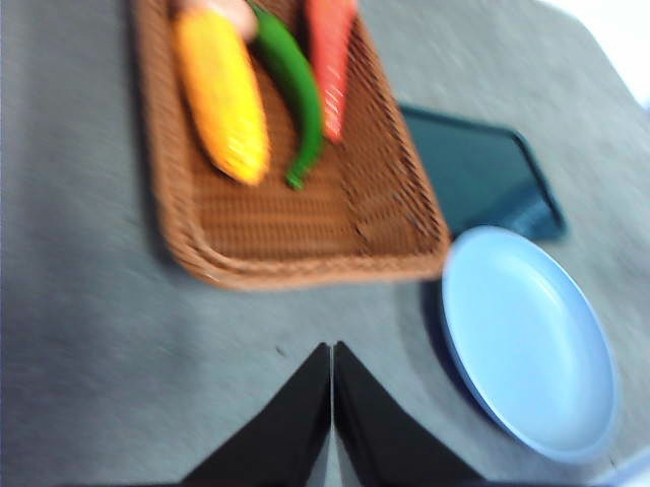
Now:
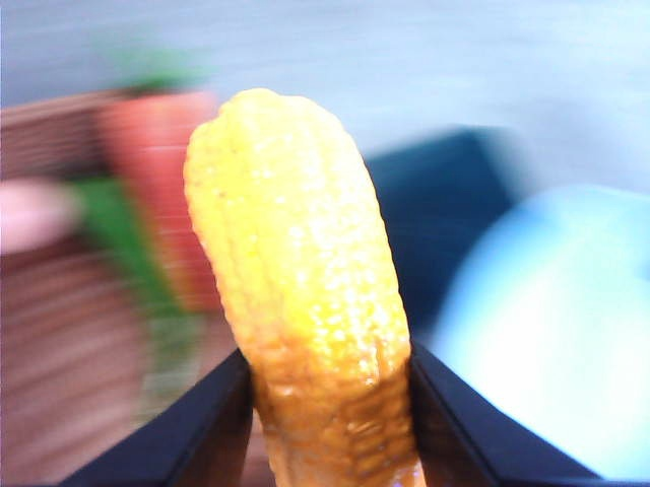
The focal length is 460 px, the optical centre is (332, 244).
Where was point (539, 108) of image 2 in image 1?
[571, 153]
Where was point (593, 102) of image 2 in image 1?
[610, 169]
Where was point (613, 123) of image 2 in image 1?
[624, 188]
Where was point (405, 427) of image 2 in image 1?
moved
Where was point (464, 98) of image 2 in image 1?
[519, 122]
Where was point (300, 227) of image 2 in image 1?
out of view
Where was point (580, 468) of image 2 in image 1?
on the gripper
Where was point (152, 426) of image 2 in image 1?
on the gripper
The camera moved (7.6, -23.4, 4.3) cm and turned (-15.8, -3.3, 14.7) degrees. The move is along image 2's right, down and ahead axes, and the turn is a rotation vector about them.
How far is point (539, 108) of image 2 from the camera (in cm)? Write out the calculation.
Match in image 1: (571, 153)
Lens distortion: small
Corrected for the turn = (571, 153) rotated by (15.8, 3.3, -14.7) degrees = (584, -69)
Shift in y = -69 - 108 = -177 px
Pixels from centre = -69 - 244 = -313 px
Depth = (focal length · move down - pixels from centre · move ahead) / shift = (460 · (-23.4) - (-313) · 4.3) / (-177) = (-10764 - (-1345.9)) / (-177) = -9418.1 / (-177) = 53.2 cm
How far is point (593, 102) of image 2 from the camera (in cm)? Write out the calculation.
Match in image 1: (610, 169)
Lens distortion: small
Corrected for the turn = (610, 169) rotated by (15.8, 3.3, -14.7) degrees = (632, -62)
Shift in y = -62 - 102 = -164 px
Pixels from centre = -62 - 244 = -306 px
Depth = (focal length · move down - pixels from centre · move ahead) / shift = (460 · (-23.4) - (-306) · 4.3) / (-164) = (-10764 - (-1315.8)) / (-164) = -9448.2 / (-164) = 57.6 cm
